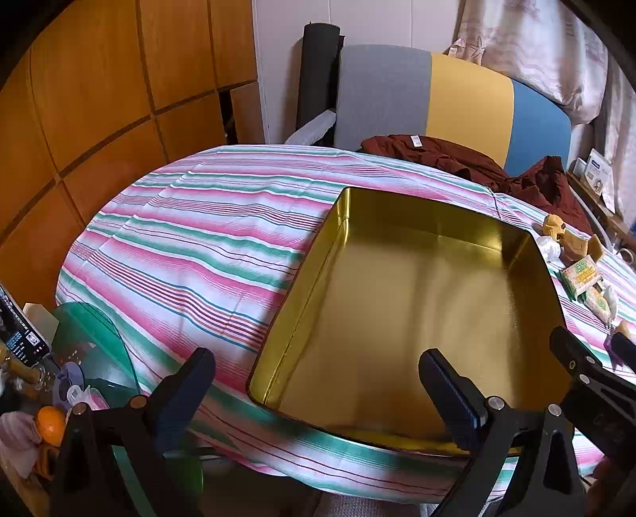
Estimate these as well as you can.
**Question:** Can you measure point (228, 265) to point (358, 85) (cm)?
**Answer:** 93.5cm

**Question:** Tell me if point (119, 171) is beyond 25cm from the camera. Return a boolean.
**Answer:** true

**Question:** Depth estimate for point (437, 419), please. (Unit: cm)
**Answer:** 16.1cm

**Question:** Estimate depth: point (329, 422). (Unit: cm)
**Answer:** 16.9cm

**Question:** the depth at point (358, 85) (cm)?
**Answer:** 75.0cm

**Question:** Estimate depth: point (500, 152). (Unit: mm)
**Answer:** 698mm

